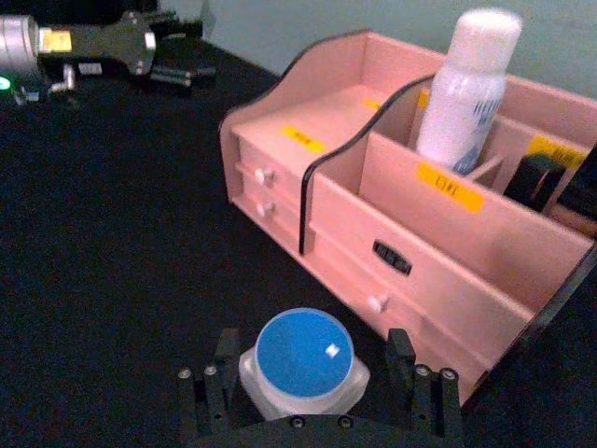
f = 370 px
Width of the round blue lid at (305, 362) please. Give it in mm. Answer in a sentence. The true width of the round blue lid at (305, 362) is 51 mm.
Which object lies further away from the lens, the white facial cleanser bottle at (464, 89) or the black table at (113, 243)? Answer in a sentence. Comparing the black table at (113, 243) and the white facial cleanser bottle at (464, 89), the more distant object is the black table.
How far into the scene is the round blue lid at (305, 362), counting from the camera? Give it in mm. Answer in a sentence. Seen from the camera, the round blue lid at (305, 362) lies at a depth of 197 mm.
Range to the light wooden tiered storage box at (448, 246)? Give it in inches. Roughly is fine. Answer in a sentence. The light wooden tiered storage box at (448, 246) appears at a camera distance of 11 in.
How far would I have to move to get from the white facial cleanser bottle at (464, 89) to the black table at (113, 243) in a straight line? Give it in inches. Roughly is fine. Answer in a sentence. The straight-line distance between the white facial cleanser bottle at (464, 89) and the black table at (113, 243) is 12 in.
